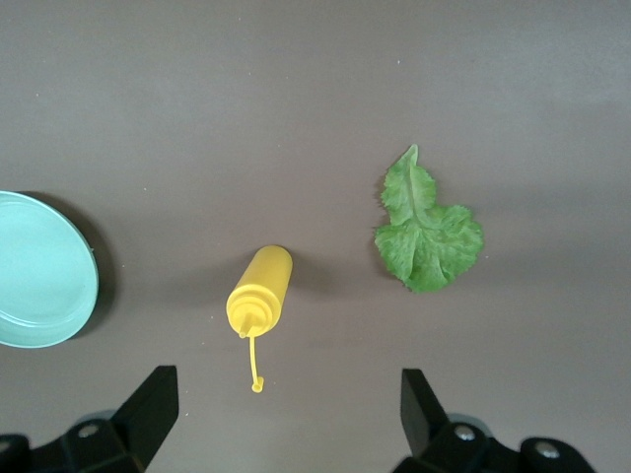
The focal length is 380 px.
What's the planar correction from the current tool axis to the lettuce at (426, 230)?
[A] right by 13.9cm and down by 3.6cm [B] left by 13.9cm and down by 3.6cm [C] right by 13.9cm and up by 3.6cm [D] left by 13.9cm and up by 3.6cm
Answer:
[C] right by 13.9cm and up by 3.6cm
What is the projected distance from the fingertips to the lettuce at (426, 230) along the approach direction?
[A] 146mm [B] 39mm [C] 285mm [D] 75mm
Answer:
[C] 285mm
